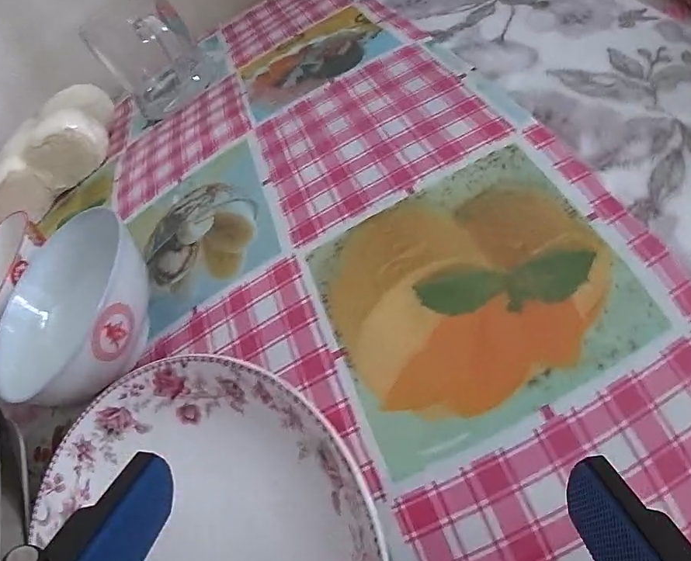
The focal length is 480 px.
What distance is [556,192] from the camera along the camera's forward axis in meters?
0.187

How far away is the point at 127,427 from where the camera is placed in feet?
0.636

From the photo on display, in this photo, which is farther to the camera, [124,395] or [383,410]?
[124,395]

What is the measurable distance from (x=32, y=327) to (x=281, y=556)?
0.654 ft

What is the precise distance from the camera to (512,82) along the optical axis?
0.235 meters

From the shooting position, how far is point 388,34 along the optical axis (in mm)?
313

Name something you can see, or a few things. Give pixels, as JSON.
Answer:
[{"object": "glass mug", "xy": [148, 50]}]

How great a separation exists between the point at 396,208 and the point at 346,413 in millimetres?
96

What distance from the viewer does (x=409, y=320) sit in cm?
18.3

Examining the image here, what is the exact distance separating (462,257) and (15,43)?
0.610 metres

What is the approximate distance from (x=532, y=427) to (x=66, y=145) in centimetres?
42.5

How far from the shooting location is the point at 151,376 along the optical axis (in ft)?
0.609

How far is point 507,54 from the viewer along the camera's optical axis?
25.2 cm

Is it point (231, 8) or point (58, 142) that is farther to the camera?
point (231, 8)

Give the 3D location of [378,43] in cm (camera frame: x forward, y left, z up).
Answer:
(31.0, -2.2, 16.9)

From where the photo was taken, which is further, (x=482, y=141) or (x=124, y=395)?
(x=482, y=141)

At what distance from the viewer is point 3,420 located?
19.0 centimetres

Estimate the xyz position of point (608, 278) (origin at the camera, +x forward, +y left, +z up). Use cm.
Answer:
(15.8, -9.7, 0.2)
